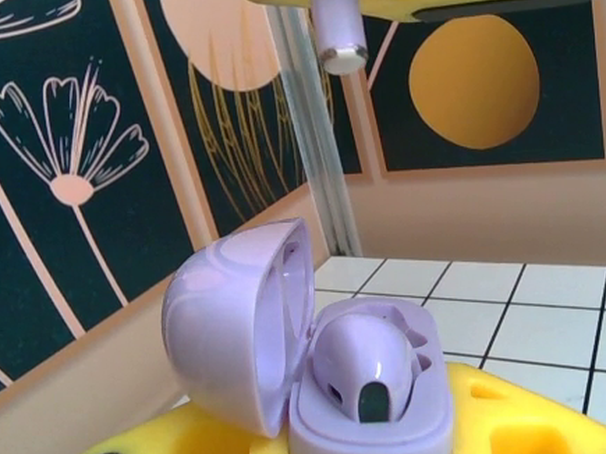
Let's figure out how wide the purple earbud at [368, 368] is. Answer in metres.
0.013
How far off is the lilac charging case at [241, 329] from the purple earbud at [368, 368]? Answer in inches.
0.6
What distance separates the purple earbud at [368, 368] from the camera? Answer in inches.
2.5
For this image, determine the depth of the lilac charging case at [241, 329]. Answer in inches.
2.4
